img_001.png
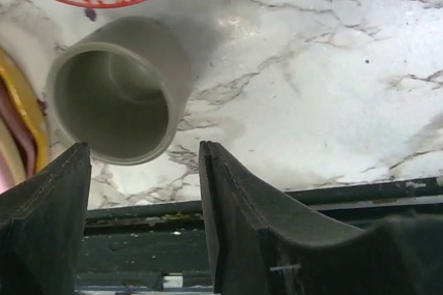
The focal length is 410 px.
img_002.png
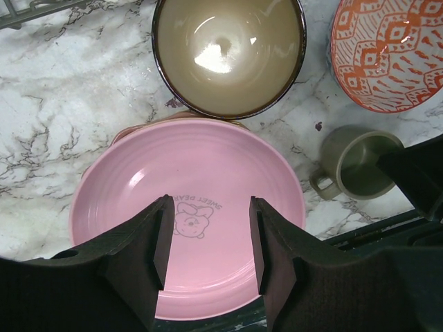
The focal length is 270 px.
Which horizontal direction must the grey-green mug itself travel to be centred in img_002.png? left
